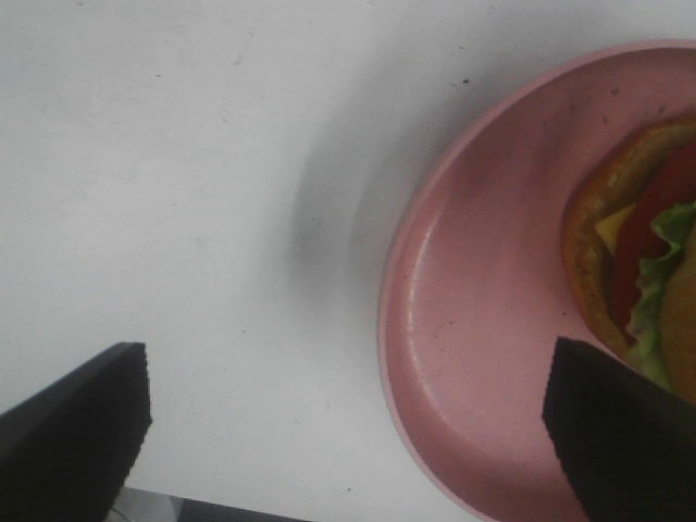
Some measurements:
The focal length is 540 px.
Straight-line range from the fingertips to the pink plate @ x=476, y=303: 13.4 centimeters.
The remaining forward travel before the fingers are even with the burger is 7.2 centimeters.
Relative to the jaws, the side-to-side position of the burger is 9.7 centimeters to the right.
